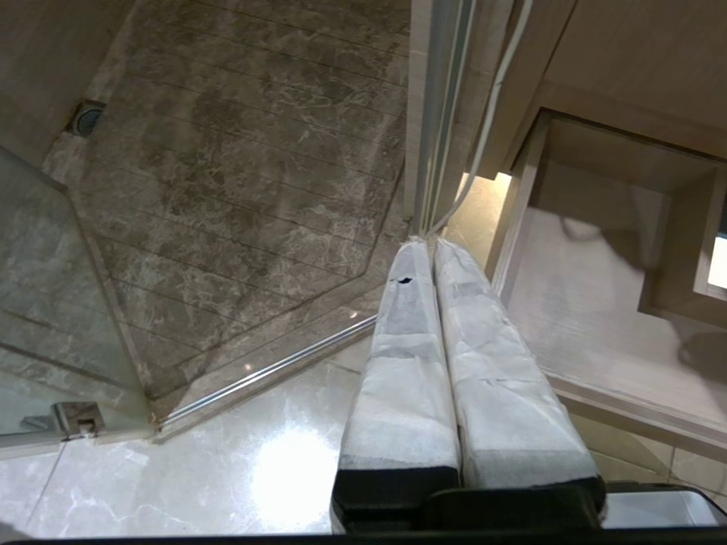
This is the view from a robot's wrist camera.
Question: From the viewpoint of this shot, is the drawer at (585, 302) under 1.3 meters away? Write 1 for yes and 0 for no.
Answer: 1

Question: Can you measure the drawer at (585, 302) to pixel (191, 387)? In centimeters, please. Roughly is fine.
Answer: Somewhere around 70 centimeters.

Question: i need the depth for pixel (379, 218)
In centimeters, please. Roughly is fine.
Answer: It's roughly 101 centimeters from the lens.

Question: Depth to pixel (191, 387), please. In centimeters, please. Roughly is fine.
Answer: Roughly 92 centimeters from the viewpoint.

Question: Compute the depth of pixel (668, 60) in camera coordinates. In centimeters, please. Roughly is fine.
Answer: Approximately 49 centimeters.

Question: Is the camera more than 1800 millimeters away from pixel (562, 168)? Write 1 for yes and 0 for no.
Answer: 0

